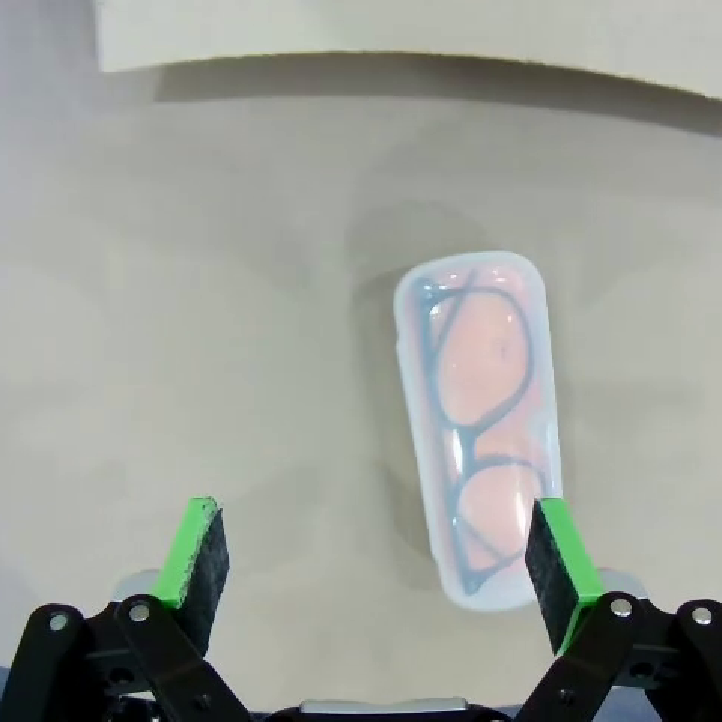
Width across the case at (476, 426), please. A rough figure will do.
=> about 7 cm
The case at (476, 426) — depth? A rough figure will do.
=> about 25 cm
